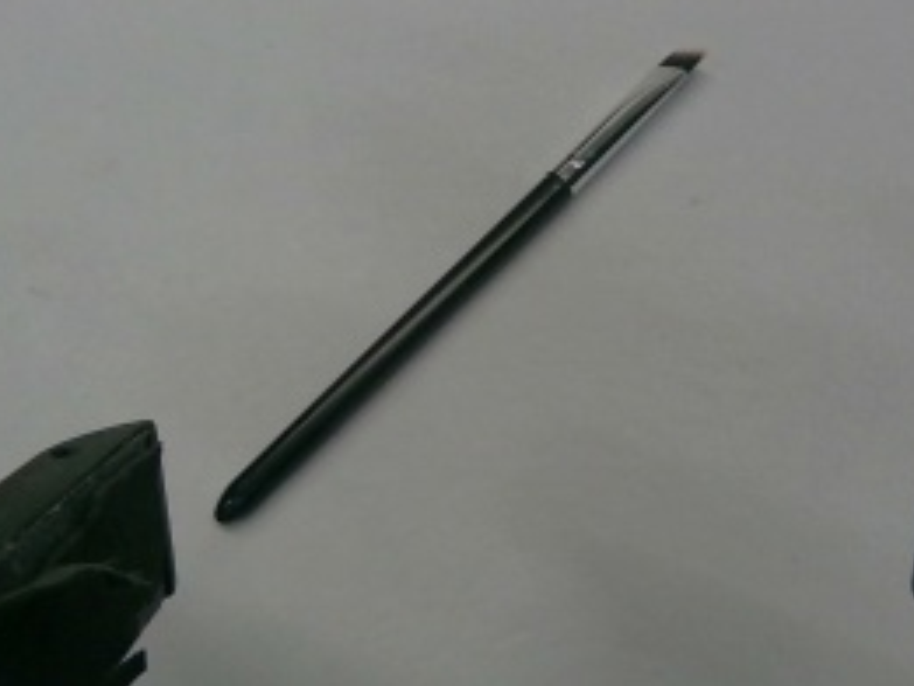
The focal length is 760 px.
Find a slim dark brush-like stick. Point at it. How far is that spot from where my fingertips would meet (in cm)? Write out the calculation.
Where the fingertips would meet: pixel (528, 456), depth ≈ 11.2 cm
Slim dark brush-like stick: pixel (488, 257), depth ≈ 17.0 cm
Forward = object depth − fingertip depth = 17.0 − 11.2 = 5.8 cm
Right of the fingertips ≈ -0.4 cm
Down from the fingertips ≈ -4.1 cm
Straight-line distance = √(forward² + right² + down²) = √(5.8² + (-0.4)² + (-4.1)²) = 7.1 cm
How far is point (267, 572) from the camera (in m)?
0.15
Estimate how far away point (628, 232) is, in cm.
17.0
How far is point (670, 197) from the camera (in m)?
0.17
